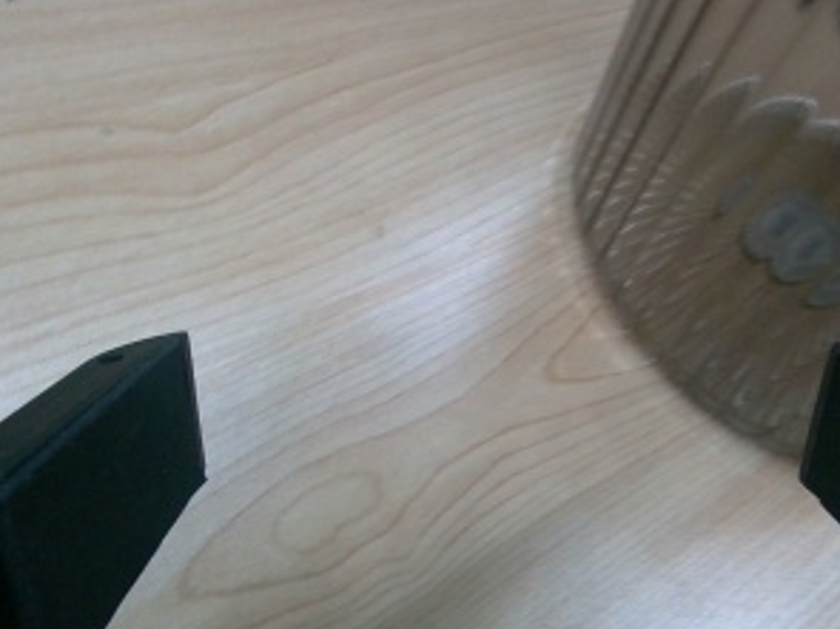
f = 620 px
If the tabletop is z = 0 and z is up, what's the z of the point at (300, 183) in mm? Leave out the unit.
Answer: 0
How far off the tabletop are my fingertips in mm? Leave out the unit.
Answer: 37
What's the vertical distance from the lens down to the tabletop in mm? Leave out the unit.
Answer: 135
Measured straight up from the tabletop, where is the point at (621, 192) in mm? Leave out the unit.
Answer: 24
